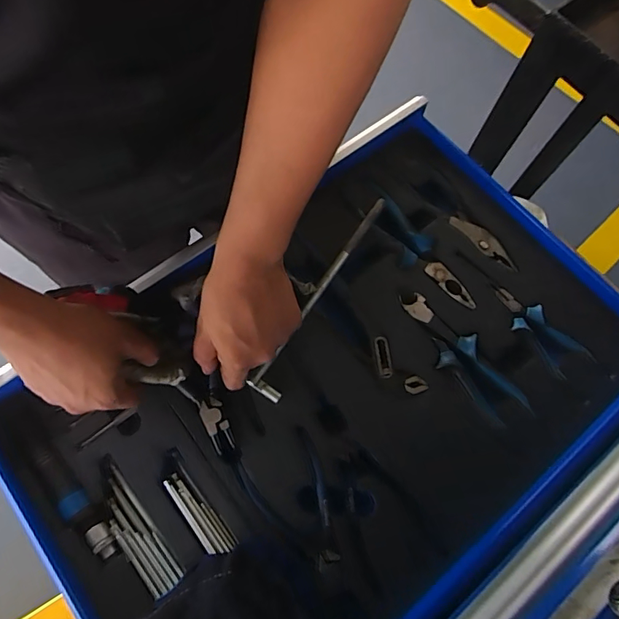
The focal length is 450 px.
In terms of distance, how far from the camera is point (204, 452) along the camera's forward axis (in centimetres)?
43.3

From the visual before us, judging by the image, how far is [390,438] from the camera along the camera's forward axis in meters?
0.45

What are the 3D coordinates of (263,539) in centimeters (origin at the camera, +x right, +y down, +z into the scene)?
(-4.2, 20.7, 40.5)

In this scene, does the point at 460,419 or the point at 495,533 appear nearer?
the point at 495,533

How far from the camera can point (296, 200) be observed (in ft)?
1.13

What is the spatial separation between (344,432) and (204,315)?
0.18 meters

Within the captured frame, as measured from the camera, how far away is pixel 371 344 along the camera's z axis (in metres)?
0.47

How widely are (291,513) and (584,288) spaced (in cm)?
39.6

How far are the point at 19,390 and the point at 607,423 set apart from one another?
57.5 centimetres

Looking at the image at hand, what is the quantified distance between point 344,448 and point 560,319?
270 millimetres

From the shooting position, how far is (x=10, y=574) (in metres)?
1.05

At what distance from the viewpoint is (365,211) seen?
1.697 feet

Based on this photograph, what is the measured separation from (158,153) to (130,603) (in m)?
0.38

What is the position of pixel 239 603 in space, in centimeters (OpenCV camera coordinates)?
(-5.9, 24.9, 38.0)

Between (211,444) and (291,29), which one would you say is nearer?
(291,29)

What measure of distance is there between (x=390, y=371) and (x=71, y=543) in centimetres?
33.4

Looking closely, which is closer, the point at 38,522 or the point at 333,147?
the point at 333,147

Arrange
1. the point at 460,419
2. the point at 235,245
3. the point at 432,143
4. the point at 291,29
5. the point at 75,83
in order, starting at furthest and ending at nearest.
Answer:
1. the point at 432,143
2. the point at 460,419
3. the point at 235,245
4. the point at 291,29
5. the point at 75,83

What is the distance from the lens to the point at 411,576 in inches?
15.81

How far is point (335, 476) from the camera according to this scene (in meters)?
0.43

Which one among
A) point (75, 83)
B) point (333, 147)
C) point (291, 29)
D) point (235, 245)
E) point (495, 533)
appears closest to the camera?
point (75, 83)

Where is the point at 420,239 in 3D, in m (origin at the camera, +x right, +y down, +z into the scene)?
(0.126, -0.079, 0.512)

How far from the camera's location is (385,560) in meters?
0.41
